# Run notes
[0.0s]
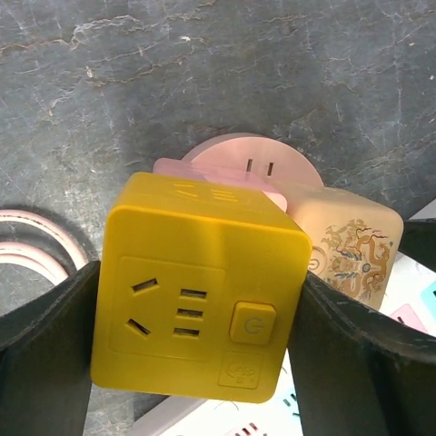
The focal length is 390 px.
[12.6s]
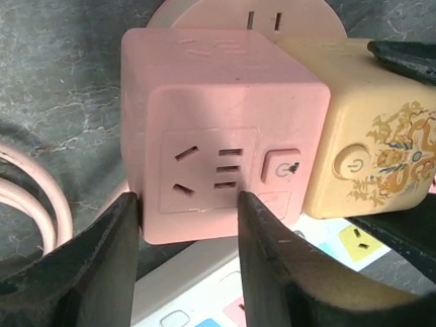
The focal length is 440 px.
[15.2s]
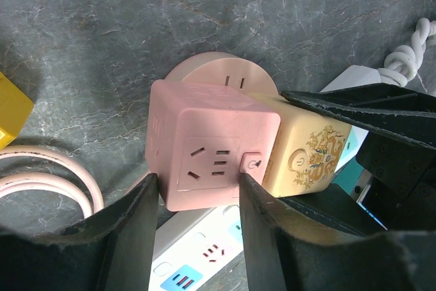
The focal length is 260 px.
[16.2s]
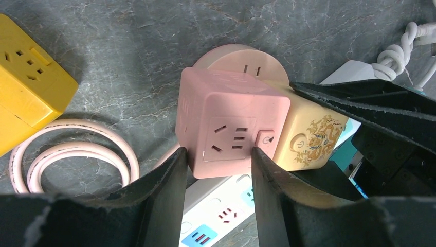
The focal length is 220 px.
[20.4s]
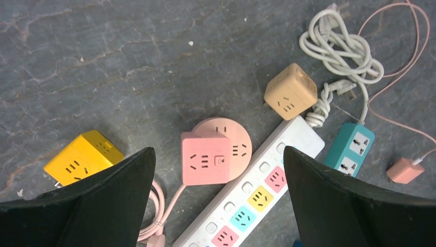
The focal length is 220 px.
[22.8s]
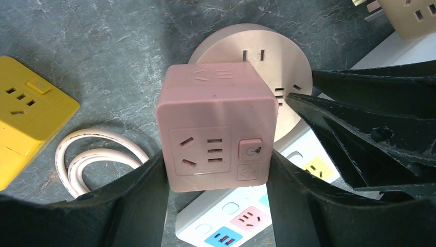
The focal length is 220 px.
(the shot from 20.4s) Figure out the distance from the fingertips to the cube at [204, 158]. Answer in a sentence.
The cube at [204, 158] is located 5.0 inches from the end effector's fingertips.
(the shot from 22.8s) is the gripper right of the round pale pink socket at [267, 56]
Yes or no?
No
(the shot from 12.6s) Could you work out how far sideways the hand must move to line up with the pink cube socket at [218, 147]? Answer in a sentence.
The left/right gap between the gripper fingers and the pink cube socket at [218, 147] measures 0.4 inches right.
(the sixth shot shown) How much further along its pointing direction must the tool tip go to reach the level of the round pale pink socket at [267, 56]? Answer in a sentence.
Counting only the direction the gripper points, the round pale pink socket at [267, 56] is ahead of the jaw tips by 2.2 inches.
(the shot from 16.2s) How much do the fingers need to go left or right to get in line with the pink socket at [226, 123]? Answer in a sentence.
To line the gripper up with the pink socket at [226, 123], it needs to move 0.2 inches right.
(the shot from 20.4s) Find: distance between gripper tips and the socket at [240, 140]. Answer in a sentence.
The straight-line distance between the gripper tips and the socket at [240, 140] is 7.8 inches.
